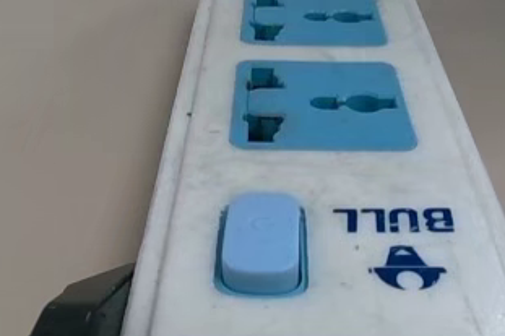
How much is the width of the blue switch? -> 11 mm
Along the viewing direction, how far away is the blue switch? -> 90 mm
